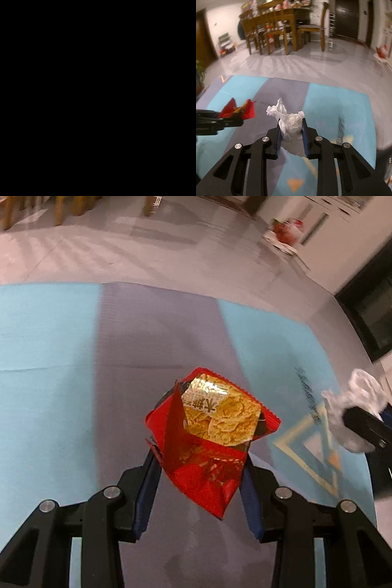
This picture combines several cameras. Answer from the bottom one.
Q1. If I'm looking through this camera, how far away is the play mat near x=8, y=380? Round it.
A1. Approx. 0.14m.

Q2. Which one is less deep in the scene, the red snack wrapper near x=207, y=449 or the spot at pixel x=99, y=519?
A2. The spot at pixel x=99, y=519.

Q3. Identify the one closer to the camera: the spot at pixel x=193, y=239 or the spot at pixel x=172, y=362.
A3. The spot at pixel x=172, y=362.

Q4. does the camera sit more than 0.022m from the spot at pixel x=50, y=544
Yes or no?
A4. Yes.

